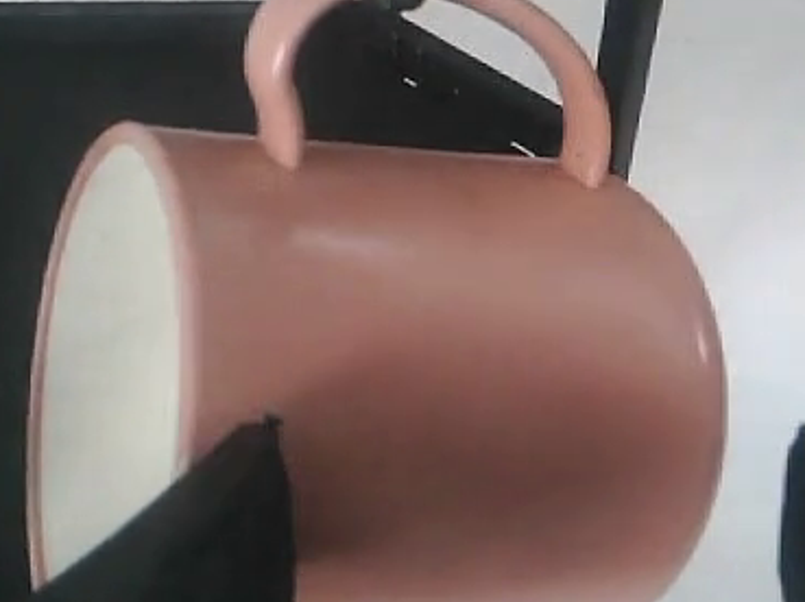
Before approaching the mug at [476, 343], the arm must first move 0.8 centimetres to the left and 0.7 centimetres up.
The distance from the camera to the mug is 14.0 centimetres.
